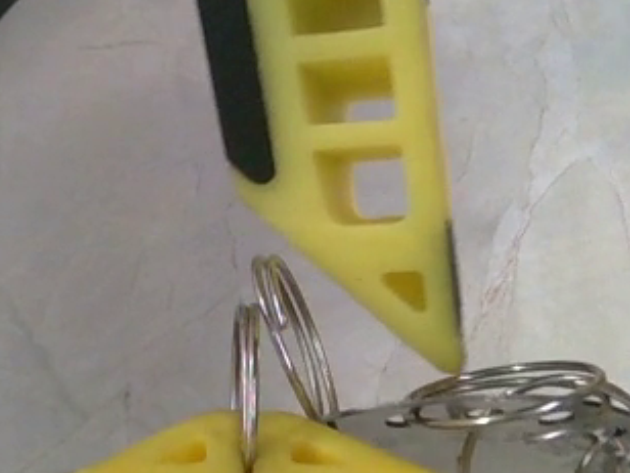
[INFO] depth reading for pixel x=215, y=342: 30.7 centimetres
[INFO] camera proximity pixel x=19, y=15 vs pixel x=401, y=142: Pixel x=401, y=142
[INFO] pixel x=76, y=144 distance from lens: 36.6 centimetres
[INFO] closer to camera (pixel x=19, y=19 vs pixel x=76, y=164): Pixel x=76, y=164
